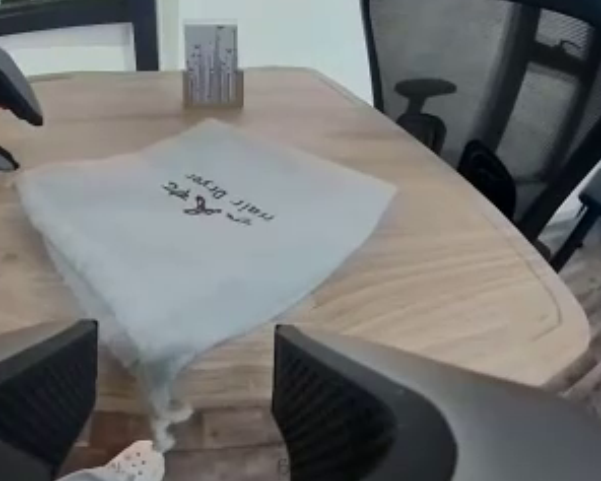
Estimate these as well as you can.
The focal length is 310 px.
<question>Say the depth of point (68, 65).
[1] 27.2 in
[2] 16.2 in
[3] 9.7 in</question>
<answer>1</answer>
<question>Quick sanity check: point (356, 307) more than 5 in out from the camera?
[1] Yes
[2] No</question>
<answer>1</answer>
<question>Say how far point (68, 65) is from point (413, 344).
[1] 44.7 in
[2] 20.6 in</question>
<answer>1</answer>
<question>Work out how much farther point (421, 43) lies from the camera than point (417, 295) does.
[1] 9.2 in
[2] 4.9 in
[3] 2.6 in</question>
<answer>1</answer>
